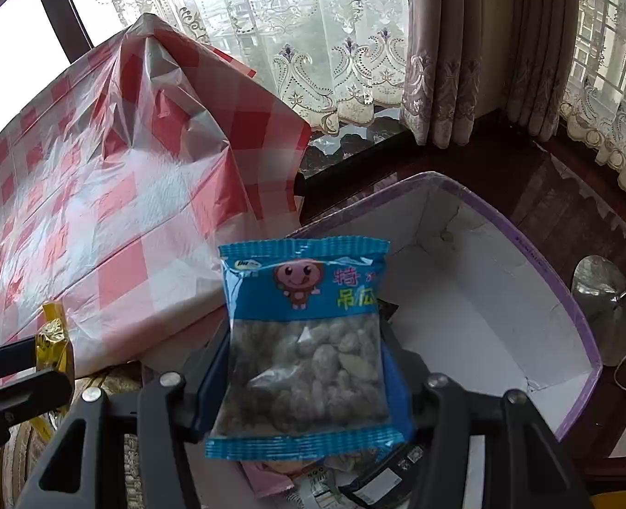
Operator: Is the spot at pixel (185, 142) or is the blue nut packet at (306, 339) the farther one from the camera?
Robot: The spot at pixel (185, 142).
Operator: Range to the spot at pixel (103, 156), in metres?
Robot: Approx. 0.312 metres.
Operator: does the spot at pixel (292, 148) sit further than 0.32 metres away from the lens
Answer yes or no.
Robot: Yes.
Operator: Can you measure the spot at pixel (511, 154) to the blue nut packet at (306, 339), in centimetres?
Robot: Approx. 150.6 centimetres.
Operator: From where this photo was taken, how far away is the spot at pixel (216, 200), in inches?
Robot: Approx. 7.9 inches.
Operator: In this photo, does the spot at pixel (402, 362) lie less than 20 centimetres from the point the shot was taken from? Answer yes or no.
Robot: Yes.
